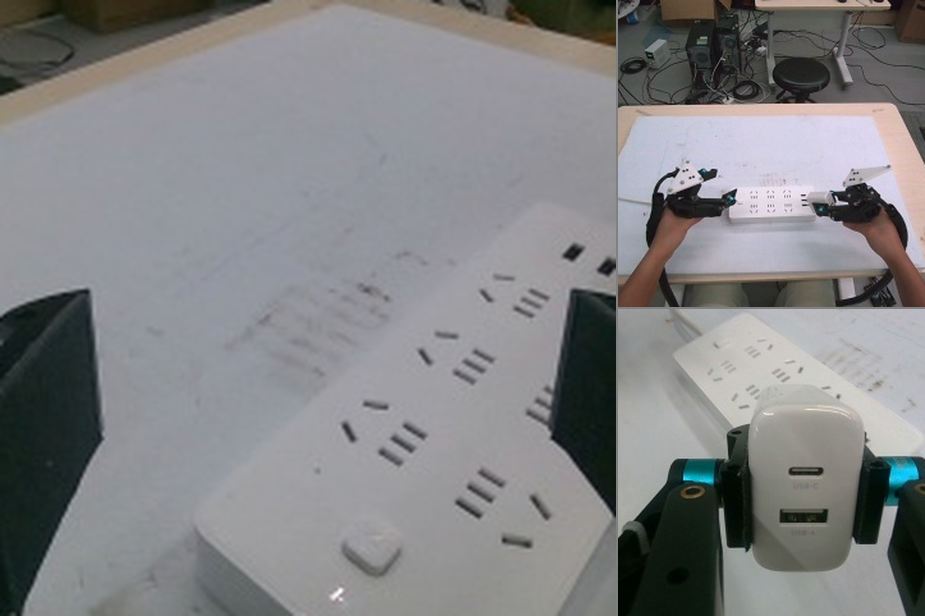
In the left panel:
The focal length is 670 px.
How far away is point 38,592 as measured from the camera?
185 mm

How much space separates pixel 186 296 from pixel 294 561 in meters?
0.15

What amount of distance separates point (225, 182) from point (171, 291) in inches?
3.70

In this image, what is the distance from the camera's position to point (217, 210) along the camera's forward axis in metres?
0.34

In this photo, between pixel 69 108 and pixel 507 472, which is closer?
pixel 507 472

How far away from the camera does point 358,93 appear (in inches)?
17.90

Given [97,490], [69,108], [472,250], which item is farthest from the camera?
[69,108]

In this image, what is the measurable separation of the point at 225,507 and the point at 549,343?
0.12m

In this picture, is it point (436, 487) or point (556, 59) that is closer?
point (436, 487)

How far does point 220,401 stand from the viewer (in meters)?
0.24

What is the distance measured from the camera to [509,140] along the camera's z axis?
1.343 feet

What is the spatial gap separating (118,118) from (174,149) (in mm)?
56

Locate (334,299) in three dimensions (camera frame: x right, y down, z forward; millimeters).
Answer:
(11, -3, 291)

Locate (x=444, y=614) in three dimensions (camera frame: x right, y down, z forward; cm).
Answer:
(3.2, 7.3, 15.9)

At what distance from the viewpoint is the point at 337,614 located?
156mm

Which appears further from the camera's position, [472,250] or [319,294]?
[472,250]

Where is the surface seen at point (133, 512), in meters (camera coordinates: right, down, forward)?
(-0.055, 0.065, 0.207)

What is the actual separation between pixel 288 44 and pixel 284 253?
273mm

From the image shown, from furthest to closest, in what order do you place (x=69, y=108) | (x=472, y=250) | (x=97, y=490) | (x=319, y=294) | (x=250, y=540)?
(x=69, y=108) > (x=472, y=250) > (x=319, y=294) > (x=97, y=490) > (x=250, y=540)

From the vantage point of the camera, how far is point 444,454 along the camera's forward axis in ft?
0.64

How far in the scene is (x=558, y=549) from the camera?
0.570 ft

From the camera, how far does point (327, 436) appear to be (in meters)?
0.20

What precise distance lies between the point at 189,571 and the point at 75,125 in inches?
12.10
